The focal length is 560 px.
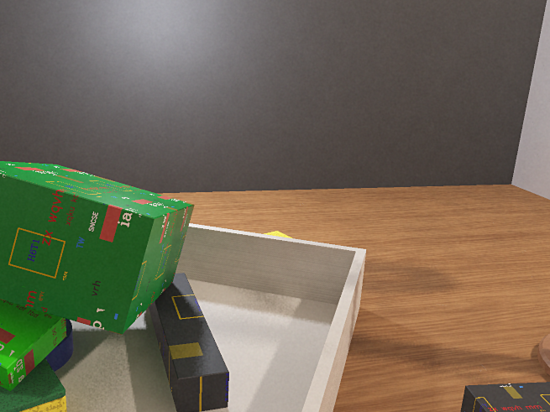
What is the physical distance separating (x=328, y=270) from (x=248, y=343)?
14.3 centimetres

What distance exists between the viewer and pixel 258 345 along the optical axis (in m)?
0.58

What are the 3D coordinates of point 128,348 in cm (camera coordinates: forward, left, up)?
(56.0, 14.6, -14.3)

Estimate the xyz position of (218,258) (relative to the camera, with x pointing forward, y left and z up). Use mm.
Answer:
(704, 70, -66)

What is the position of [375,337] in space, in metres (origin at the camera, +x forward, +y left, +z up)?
(0.618, -0.110, -0.144)

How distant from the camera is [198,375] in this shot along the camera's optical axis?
0.47 metres

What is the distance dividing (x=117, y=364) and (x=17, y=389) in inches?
4.36

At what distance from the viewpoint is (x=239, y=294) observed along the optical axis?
0.69m

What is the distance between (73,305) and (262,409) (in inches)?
7.29

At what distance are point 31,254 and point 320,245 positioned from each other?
13.55 inches

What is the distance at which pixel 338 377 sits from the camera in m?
0.51

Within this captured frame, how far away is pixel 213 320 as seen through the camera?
624 mm

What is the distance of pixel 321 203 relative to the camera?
1088mm

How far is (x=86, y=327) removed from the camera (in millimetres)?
593

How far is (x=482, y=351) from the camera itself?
606 millimetres

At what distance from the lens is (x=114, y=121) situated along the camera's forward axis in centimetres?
102.5

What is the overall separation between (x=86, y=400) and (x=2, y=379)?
78 millimetres

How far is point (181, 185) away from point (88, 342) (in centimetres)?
56.1
